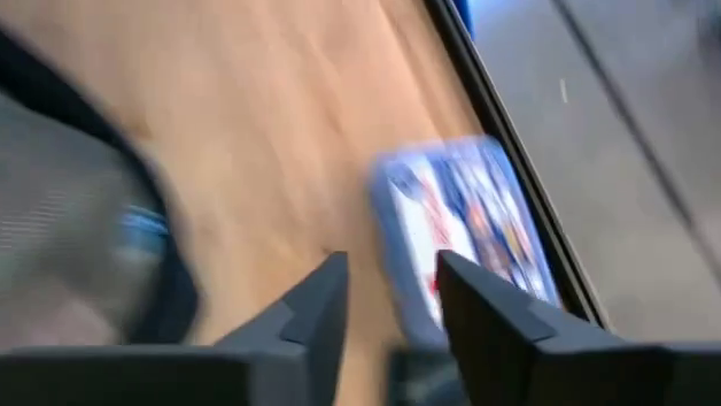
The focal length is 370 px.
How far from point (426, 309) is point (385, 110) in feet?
0.658

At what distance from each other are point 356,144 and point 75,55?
25.1 centimetres

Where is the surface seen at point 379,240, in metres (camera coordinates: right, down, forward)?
(0.017, 0.034, 0.330)

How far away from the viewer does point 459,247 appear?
11.85 inches

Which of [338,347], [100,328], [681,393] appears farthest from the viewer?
[100,328]

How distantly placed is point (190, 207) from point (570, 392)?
0.299 m

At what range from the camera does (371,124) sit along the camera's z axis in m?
0.368

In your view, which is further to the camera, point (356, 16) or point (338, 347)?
point (356, 16)

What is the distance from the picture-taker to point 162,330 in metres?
0.268

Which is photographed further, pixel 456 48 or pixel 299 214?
pixel 456 48

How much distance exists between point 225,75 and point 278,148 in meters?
0.086

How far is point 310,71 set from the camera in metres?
0.368

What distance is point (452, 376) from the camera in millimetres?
303

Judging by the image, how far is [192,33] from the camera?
1.133ft

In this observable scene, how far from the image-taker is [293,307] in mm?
69

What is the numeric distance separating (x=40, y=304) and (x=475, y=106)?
0.419 m

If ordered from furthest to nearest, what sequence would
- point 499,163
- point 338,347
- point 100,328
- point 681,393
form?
1. point 499,163
2. point 100,328
3. point 338,347
4. point 681,393

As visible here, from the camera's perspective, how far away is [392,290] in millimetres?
318

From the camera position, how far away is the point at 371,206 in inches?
13.36

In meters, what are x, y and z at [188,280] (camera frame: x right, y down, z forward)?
(-0.130, 0.058, 0.279)

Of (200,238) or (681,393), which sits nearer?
(681,393)

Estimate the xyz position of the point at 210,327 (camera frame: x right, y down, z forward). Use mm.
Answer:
(-112, 92, 275)

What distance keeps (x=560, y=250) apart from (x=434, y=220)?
0.491 ft
